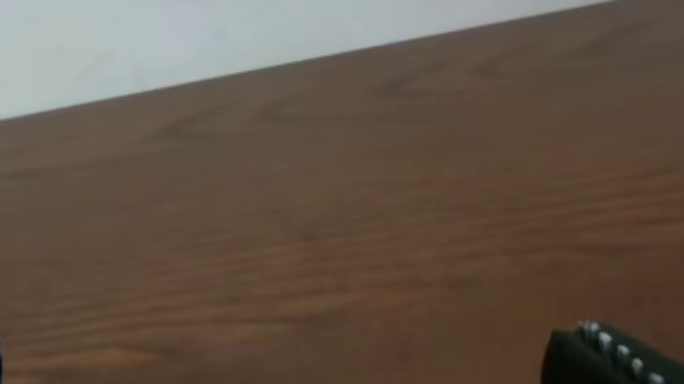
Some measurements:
Checking: how far is the surface at 156,264 from my camera right now? Report lengths in cm. A rough figure will do. Answer in a sentence.
The picture puts the surface at 156,264 at a depth of 37 cm.
depth from camera for the surface at 73,336
Report lengths in cm. A rough figure will do. Answer in a sentence.
From the viewpoint of this photo, the surface at 73,336 is 33 cm away.
Is the surface at 286,67 farther from the camera than the surface at 390,223? True or false?
true
Could you figure out which of the surface at 627,2 and the surface at 338,383 is farther away? Answer in a sentence.
Of the surface at 627,2 and the surface at 338,383, the more remote from the camera is the surface at 627,2.
Please tell me the depth of the surface at 525,164 as seen from the camera. Report lengths in cm. A rough figure will do. Answer in a sentence.
In camera coordinates, the surface at 525,164 has a depth of 43 cm.
Any idea how far the surface at 627,2 is from the surface at 338,383? Report lengths in cm. A rough figure will do. Answer in a sentence.
Between the surface at 627,2 and the surface at 338,383, the distance is 55 cm.
